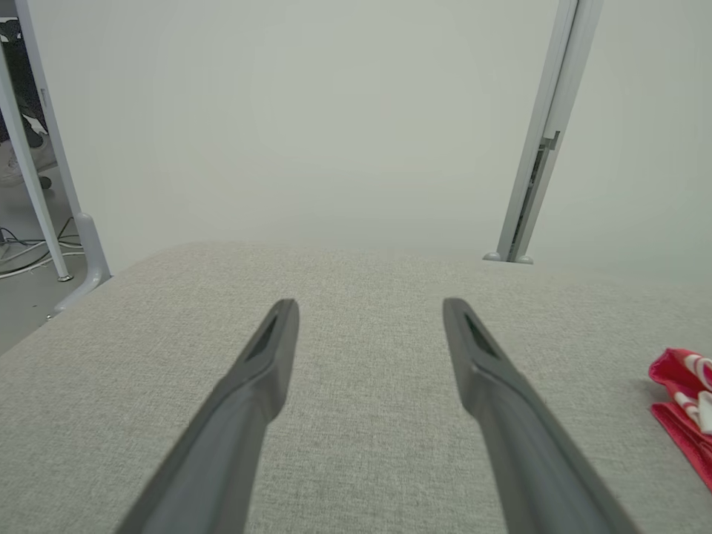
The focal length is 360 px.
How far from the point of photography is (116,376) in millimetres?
263

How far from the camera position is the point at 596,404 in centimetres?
23.7

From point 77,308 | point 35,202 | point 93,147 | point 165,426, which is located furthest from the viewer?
point 35,202

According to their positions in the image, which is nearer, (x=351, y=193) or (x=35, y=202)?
(x=351, y=193)

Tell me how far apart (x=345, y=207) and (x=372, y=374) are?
23.17 inches

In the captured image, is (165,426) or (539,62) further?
(539,62)

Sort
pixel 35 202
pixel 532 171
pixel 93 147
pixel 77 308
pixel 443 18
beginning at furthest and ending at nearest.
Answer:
pixel 35 202
pixel 93 147
pixel 532 171
pixel 443 18
pixel 77 308

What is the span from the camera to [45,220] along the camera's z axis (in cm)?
103.6

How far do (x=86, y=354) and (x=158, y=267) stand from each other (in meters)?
0.16

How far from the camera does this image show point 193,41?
0.71m

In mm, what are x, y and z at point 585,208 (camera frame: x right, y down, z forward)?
(488, -124, 739)

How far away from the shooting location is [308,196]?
81.0cm

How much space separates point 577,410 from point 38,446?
339 mm

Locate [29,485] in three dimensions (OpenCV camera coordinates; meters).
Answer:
(-0.176, 0.118, 0.191)

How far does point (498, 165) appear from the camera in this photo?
729mm

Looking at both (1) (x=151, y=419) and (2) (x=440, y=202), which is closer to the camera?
(1) (x=151, y=419)

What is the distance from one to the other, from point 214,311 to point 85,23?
2.459ft

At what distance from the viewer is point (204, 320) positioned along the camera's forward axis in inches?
12.64

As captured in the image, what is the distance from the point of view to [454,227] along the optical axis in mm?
795

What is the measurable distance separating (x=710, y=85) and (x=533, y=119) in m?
0.32

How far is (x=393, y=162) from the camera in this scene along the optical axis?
29.72 inches

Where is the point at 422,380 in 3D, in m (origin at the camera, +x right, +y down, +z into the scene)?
(0.048, 0.082, 0.257)

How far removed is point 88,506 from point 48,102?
0.91 metres
